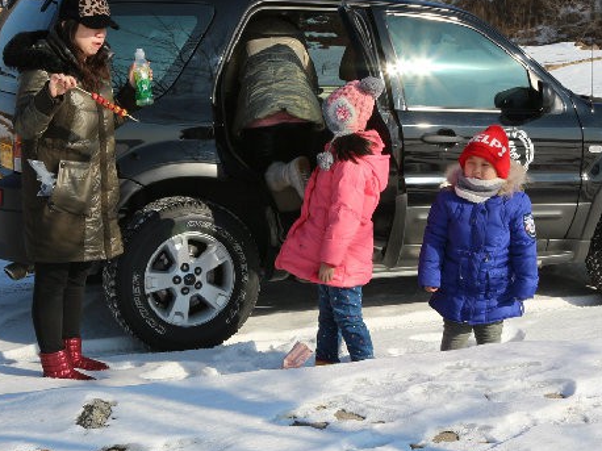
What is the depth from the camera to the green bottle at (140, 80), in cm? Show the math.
Opposite edges: (139, 47), (144, 106)
Real span parallel to the image plane ≈ 29.8 cm
Span in the image = √((144 - 139)² + (106 - 47)²) = 59 px
Focal length ≈ 1060 px
Distance from the camera = focal length × real span / span in the image = 1060 × 29.8 / 59 = 535.4 cm
